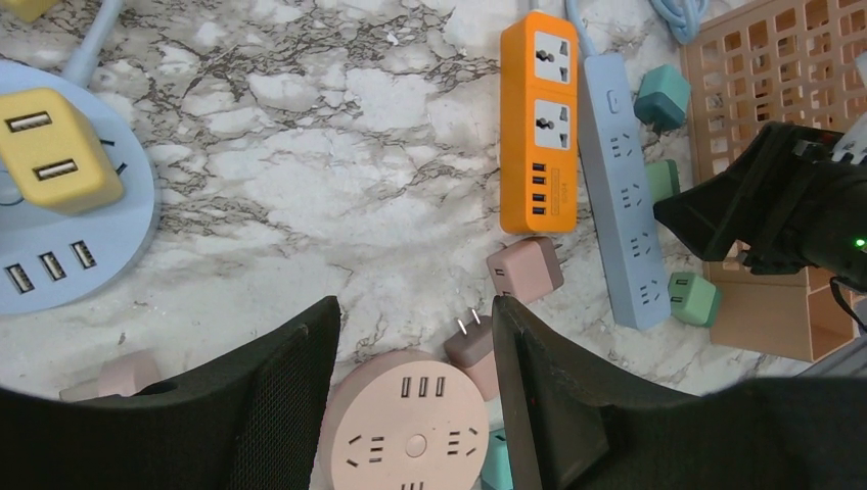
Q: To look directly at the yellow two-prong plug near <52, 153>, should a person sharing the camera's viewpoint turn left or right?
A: left
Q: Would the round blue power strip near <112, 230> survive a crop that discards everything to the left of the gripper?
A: no
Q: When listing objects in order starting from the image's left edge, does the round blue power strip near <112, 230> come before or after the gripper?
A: before
